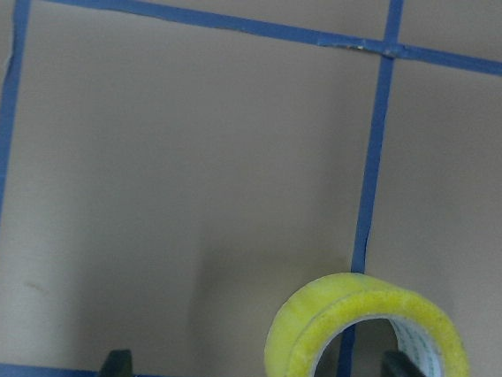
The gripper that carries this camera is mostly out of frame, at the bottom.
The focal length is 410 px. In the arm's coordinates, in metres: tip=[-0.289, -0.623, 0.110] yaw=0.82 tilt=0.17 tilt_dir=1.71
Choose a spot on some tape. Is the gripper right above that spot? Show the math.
Tape: pixel (341, 300)
Spot straight below the gripper: (223, 304)
Gap right in the image ≈ 0.063 m
Gap up in the image ≈ 0.009 m
Image right, in the arm's axes = (cos(yaw), sin(yaw)) = (cos(0.82), sin(0.82)) = (0.682, 0.731)
Image up, in the arm's axes = (-sin(yaw), cos(yaw)) = (-0.731, 0.682)
Move = gap right * image right + gap up * image up = 0.063 * (0.682, 0.731) + 0.009 * (-0.731, 0.682) = (0.036, 0.052) m
Goal = tip + move = (-0.289, -0.623) + (0.036, 0.052) = (-0.253, -0.571) m
Length of the move = sqrt(0.036^2 + 0.052^2) = 0.063 m
Lined up (within 0.02 m)? 0.063 >= 0.02, so no
